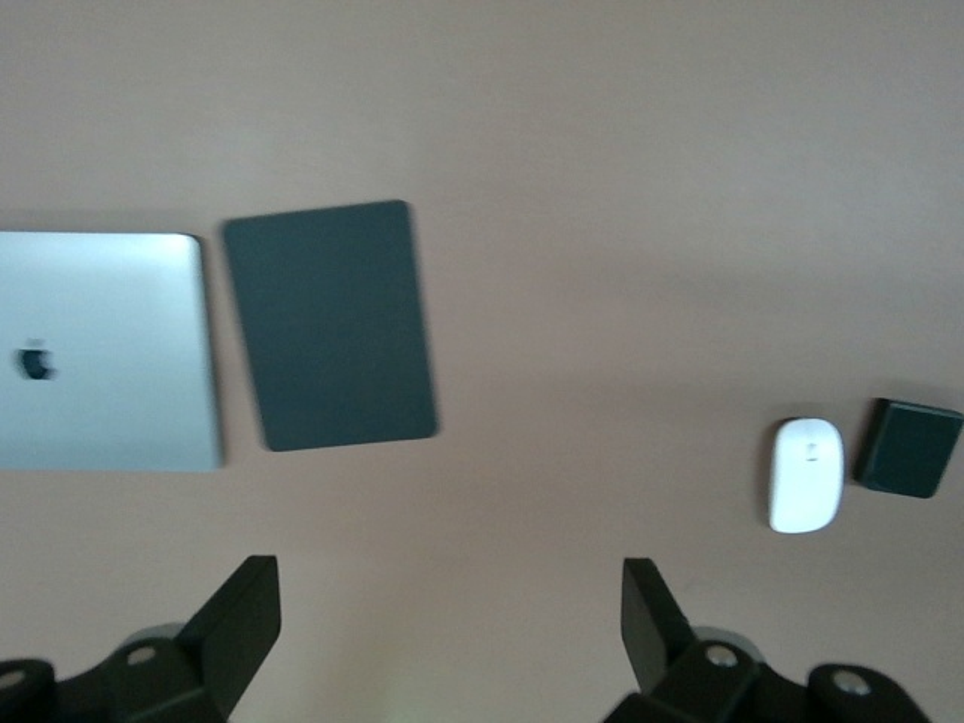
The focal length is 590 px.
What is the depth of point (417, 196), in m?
0.48
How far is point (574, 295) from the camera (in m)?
0.50
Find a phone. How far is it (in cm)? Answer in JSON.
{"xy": [912, 446], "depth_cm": 52.6}
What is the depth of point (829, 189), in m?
0.48
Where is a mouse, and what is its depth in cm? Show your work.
Pixel: (806, 475)
Edge pixels: (770, 475), (844, 475)
Size in the image = 844 - 770 = 74 px
True size ~ 6.5 cm
Depth = focal length * true size / size in the image = 590 * 6.5 / 74 = 51.8 cm
